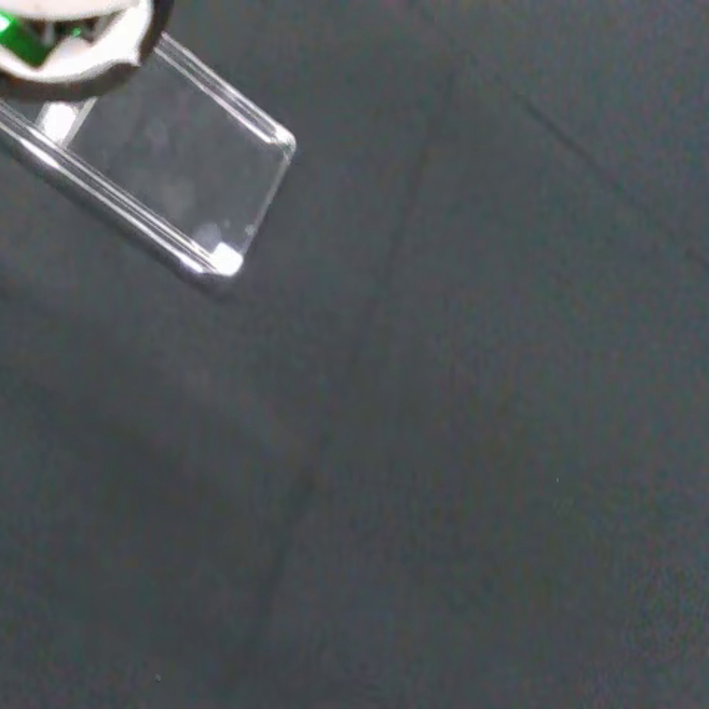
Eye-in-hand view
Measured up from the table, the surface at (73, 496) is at 0.0in.
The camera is 12.4in above the table.
